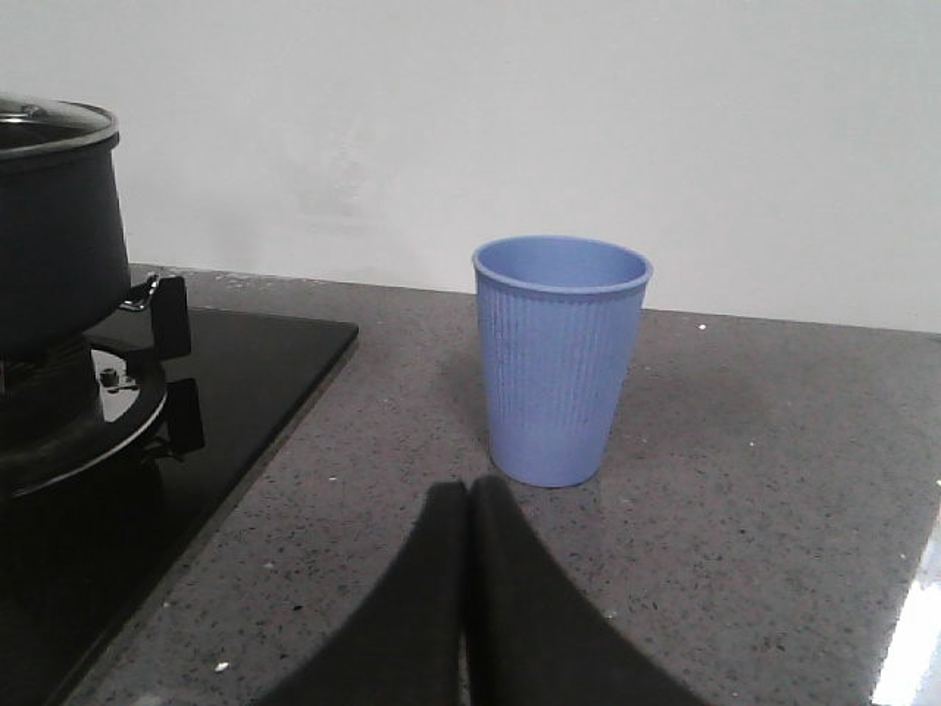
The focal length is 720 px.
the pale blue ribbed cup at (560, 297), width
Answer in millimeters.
Roughly 66 mm.
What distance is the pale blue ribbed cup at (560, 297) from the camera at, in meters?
I'd say 0.291 m.
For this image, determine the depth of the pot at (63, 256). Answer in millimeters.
The pot at (63, 256) sits about 315 mm away.
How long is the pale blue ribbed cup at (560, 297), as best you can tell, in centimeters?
Around 12.4 cm, longest side.
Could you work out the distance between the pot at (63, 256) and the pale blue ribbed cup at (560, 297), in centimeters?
Around 21.4 cm, point to point.
